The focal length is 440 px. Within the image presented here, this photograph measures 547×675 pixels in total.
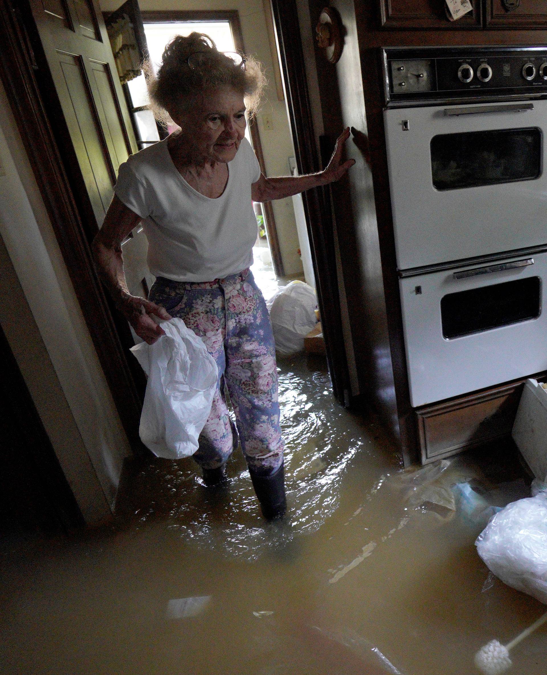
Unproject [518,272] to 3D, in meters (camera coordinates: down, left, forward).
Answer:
(-0.22, -0.83, 1.47)

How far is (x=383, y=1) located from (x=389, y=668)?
1.69 m

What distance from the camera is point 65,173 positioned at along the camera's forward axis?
1580 millimetres

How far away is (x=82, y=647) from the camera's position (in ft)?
3.91

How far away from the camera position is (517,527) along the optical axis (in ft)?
3.81

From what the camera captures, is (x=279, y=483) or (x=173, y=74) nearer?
(x=173, y=74)

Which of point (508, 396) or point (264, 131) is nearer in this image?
point (508, 396)

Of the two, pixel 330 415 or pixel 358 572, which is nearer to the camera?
pixel 358 572

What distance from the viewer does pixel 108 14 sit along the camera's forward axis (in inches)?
128

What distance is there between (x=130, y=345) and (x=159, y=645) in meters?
1.12

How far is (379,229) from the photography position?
1.37 meters

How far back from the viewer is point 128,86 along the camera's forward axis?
2.39 m

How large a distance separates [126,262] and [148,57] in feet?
2.45

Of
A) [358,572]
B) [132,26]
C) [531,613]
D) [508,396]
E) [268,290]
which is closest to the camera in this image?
[531,613]

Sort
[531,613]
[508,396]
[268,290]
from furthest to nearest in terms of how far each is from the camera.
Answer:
[268,290] → [508,396] → [531,613]

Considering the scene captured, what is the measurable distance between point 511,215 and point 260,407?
3.36ft

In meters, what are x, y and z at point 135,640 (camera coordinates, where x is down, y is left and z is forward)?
(0.82, 0.38, 1.19)

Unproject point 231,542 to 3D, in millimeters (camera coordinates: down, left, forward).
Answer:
(686, 140, 1456)

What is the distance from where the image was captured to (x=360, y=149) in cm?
137

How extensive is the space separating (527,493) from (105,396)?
1598 millimetres

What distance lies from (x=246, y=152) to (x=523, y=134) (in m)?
0.88

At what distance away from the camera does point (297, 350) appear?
9.07 feet

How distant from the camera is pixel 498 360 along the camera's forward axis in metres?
1.56
